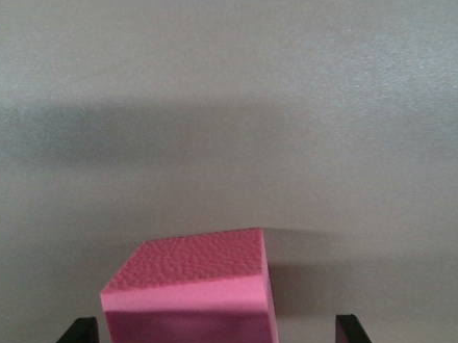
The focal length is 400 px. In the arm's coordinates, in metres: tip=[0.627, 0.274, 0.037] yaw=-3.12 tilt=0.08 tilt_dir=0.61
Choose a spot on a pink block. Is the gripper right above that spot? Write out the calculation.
Pink block: at (187, 304)
Spot straight below the gripper: (218, 321)
Gap right in the image ≈ -0.008 m
Gap up in the image ≈ 0.020 m
Image right, in the arm's axes = (cos(yaw), sin(yaw)) = (cos(-3.12), sin(-3.12)) = (-1.000, -0.022)
Image up, in the arm's axes = (-sin(yaw), cos(yaw)) = (0.022, -1.000)
Move = gap right × image right + gap up × image up = -0.008 × (-1.000, -0.022) + 0.020 × (0.022, -1.000) = (0.008, -0.020) m
Goal = tip + move = (0.627, 0.274) + (0.008, -0.020) = (0.635, 0.254) m
Distance to move = √(0.008² + (-0.020)²) = 0.022 m
Lined up (within 0.02 m)? 0.022 ≥ 0.02, so no
